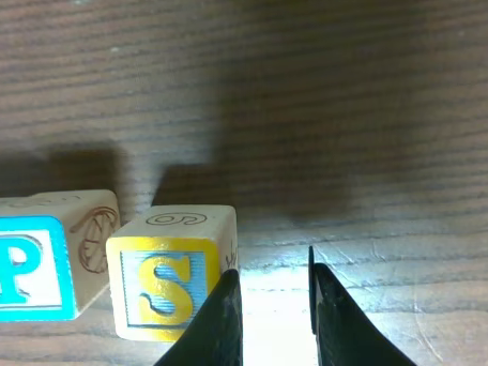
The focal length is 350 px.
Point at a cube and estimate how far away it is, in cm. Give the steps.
Position in the image: (172, 248)
Edges: (110, 273), (219, 273)
Span in the image = 219 - 110 = 109 px
Real span ~ 2.9 cm
Distance from the camera = focal length * real span / span in the image = 350 * 2.9 / 109 = 9.3 cm
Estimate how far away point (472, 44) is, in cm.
10.5
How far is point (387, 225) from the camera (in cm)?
11.6
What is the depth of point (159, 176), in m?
0.12
